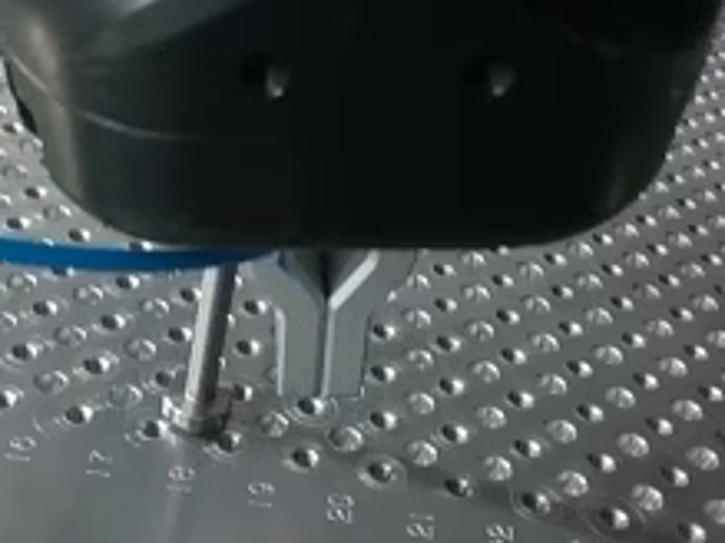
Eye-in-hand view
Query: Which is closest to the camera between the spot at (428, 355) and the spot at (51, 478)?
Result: The spot at (51, 478)
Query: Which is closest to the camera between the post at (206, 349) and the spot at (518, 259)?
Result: The post at (206, 349)
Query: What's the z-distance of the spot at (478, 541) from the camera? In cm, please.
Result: Roughly 24.8 centimeters
